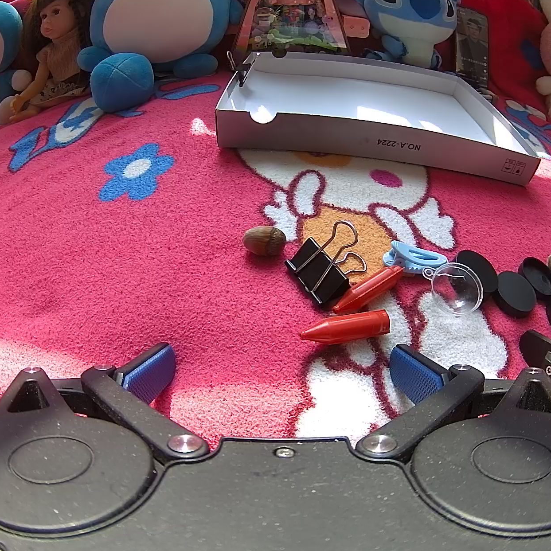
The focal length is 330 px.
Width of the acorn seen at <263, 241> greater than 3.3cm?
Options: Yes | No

No

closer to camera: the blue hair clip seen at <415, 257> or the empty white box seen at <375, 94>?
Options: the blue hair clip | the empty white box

the blue hair clip

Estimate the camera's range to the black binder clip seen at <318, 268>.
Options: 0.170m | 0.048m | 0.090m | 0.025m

0.170m

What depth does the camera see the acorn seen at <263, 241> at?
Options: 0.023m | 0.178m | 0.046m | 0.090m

0.178m

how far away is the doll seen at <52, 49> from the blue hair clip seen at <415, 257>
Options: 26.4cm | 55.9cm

55.9cm

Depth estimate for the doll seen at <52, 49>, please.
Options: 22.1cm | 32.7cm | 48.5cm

32.7cm

